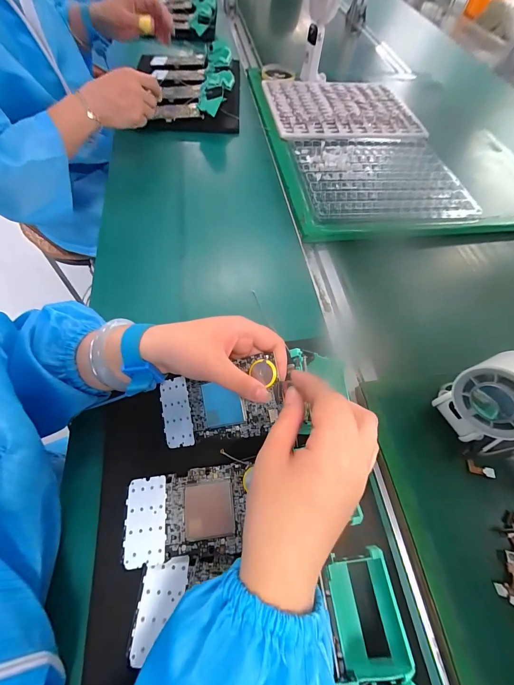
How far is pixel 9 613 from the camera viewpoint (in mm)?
172

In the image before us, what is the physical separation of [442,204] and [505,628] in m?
0.54

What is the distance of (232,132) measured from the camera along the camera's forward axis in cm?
61.6

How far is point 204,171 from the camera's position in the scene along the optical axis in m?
0.63

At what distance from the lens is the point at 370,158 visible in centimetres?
55.5

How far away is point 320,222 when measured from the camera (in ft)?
1.49

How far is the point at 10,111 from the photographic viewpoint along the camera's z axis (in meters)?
0.43

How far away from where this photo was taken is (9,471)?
0.19 m

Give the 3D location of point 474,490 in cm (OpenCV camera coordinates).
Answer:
(20.6, 14.1, 27.5)

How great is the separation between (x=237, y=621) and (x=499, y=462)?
0.934 ft

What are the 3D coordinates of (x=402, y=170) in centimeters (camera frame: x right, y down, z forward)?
(26.2, -31.0, 52.3)

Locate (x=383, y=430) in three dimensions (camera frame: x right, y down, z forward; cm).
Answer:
(12.9, 8.9, 29.5)

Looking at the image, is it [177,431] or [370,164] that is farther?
[370,164]

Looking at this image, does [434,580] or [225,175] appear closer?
[434,580]

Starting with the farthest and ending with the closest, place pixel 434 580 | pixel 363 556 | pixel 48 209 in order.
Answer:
pixel 48 209 > pixel 434 580 > pixel 363 556

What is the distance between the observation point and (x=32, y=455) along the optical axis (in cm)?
20.6

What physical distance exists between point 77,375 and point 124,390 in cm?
4.3

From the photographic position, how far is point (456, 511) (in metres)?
0.27

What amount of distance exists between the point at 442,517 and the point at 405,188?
50.0 cm

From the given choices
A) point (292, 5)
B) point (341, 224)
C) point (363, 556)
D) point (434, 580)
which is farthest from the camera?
point (292, 5)

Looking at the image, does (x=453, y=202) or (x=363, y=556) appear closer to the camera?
(x=363, y=556)

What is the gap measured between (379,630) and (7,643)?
0.25m

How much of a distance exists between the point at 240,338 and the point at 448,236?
0.46 metres
